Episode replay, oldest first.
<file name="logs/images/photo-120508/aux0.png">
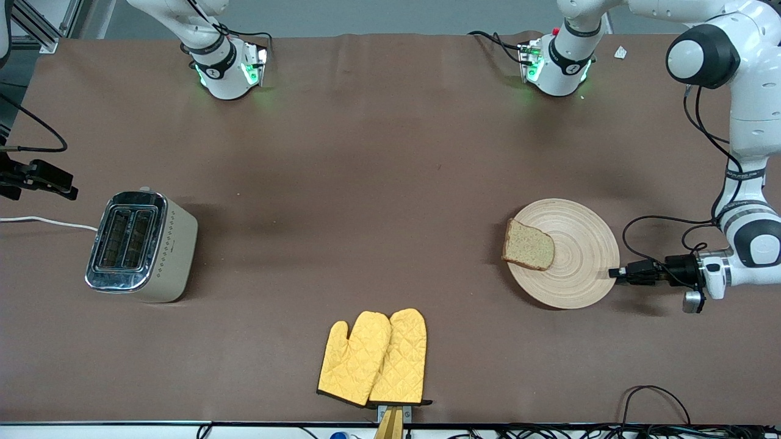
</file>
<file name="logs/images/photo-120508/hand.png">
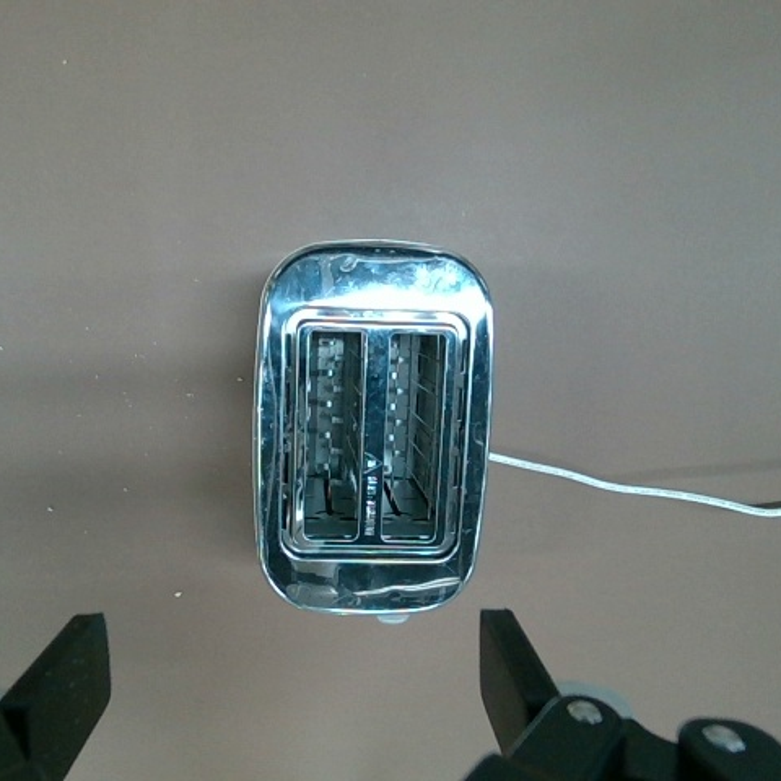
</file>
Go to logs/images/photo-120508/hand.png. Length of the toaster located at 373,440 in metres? 0.246 meters
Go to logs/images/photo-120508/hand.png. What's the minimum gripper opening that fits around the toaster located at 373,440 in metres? 0.155 meters
